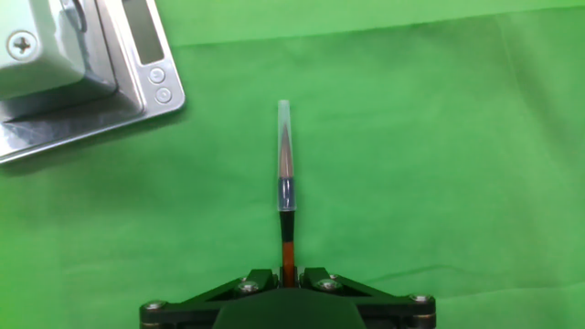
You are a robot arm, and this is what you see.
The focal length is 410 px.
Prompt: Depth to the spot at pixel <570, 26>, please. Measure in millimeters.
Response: 275 millimeters, roughly.

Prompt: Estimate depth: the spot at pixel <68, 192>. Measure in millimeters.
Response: It's about 258 millimeters away.

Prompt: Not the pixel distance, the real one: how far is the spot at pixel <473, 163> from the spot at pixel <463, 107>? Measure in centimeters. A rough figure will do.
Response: That's roughly 4 centimeters.

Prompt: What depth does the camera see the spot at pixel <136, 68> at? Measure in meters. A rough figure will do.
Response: The depth is 0.25 meters.

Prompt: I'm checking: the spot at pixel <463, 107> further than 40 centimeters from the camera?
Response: No.

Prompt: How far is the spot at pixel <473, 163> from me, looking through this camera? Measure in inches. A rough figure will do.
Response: The camera is 11 inches from the spot at pixel <473, 163>.

